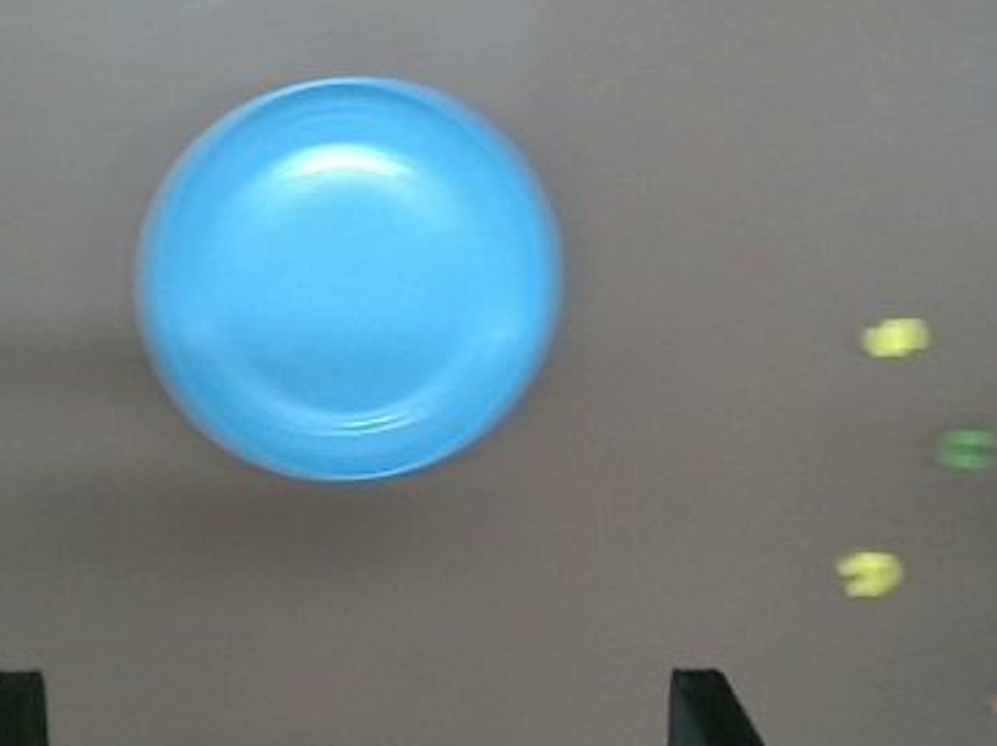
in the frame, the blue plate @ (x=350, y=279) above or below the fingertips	above
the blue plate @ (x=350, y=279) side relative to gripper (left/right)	left
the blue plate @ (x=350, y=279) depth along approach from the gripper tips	37.3 centimeters
